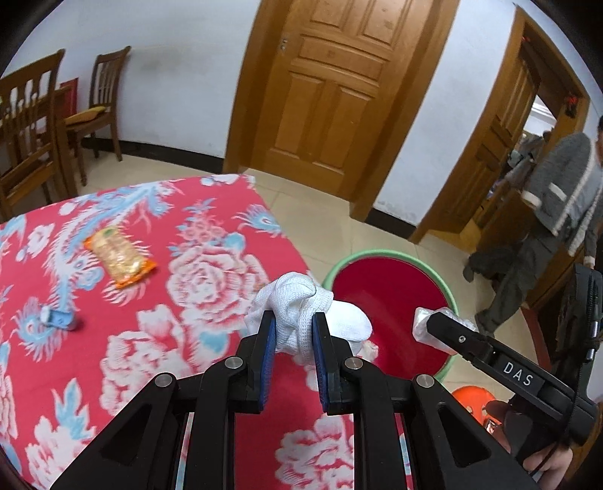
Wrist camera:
### For this photo, is the crumpled white cloth seen at (297,313) or the orange snack wrapper seen at (118,256) closer to the camera?
crumpled white cloth

### For this photo, is the worktop seen at (151,339) or the spot at (324,346) closer to the camera?
spot at (324,346)

### For this photo, is the spot at (126,179) or the spot at (342,289) closer to the camera?
spot at (342,289)

